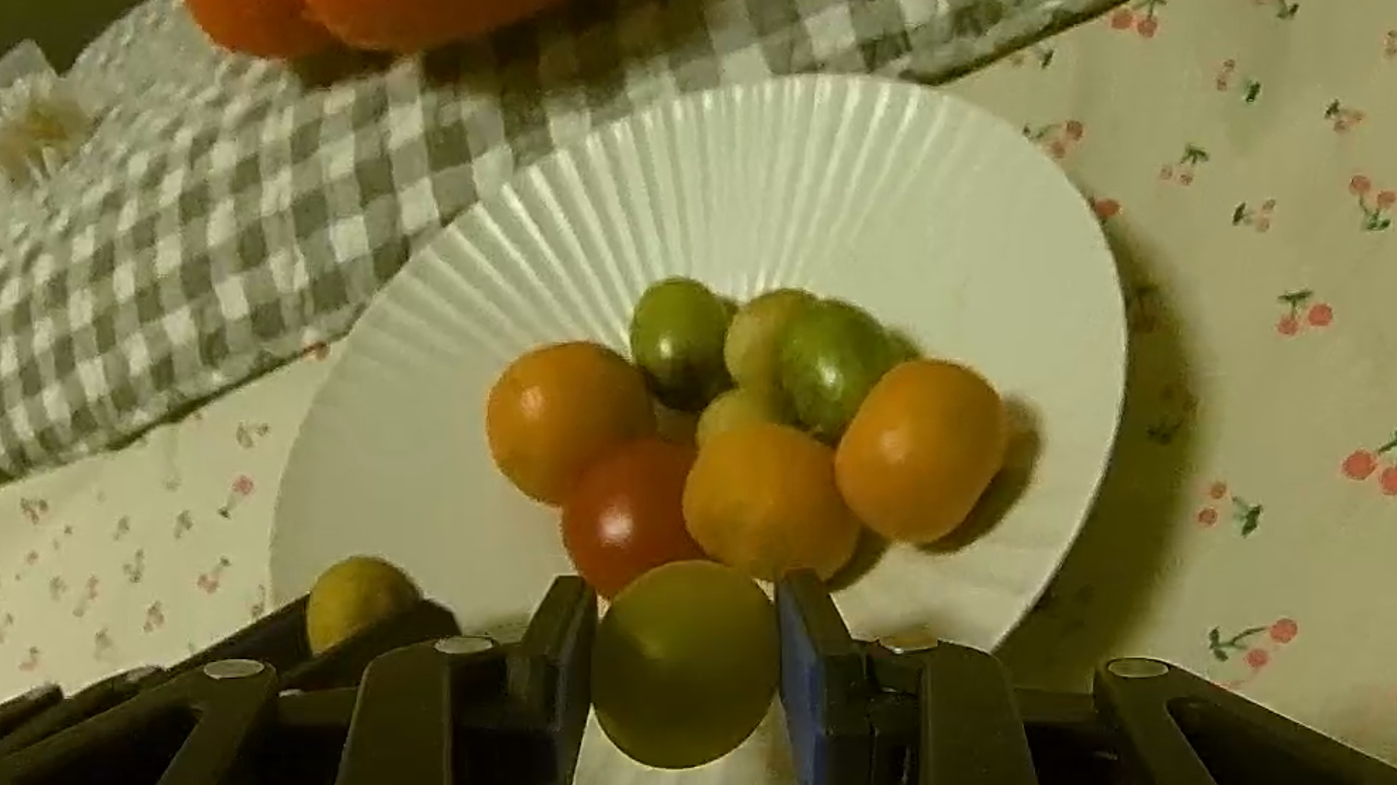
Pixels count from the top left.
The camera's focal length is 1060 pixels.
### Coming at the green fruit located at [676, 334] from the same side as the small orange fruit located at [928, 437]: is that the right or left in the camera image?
right

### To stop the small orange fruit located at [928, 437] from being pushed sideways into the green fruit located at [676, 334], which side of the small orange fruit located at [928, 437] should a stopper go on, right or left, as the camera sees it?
left

